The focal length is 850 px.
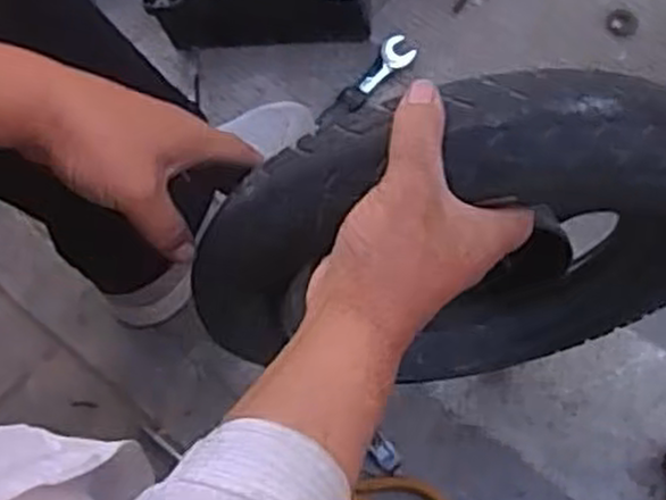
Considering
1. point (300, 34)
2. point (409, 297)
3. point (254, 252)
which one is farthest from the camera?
point (300, 34)

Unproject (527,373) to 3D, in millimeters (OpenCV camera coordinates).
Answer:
(169, 107, 724)

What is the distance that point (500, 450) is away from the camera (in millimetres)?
708

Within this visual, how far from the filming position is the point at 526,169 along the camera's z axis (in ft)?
1.312

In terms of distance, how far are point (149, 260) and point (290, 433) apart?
431mm

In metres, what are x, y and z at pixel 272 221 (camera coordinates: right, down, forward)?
(-0.030, -0.015, 0.446)

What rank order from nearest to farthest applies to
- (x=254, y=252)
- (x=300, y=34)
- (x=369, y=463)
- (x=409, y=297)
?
(x=409, y=297) < (x=254, y=252) < (x=369, y=463) < (x=300, y=34)

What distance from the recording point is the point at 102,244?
0.724 m

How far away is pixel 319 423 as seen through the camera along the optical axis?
1.083ft

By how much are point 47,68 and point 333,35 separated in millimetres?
487

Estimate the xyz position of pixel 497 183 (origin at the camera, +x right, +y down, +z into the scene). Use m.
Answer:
(0.080, -0.032, 0.405)

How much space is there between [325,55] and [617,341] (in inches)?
16.43

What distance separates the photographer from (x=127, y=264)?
2.402 feet

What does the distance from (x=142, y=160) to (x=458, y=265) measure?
0.169m

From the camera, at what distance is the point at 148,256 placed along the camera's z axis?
0.729 meters

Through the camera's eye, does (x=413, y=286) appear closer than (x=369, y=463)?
Yes

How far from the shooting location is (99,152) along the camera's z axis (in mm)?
429

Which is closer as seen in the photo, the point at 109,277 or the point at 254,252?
the point at 254,252

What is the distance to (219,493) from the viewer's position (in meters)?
0.314

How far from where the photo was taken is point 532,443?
705 mm

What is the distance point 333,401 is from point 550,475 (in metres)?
0.418

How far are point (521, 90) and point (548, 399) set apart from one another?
385 millimetres
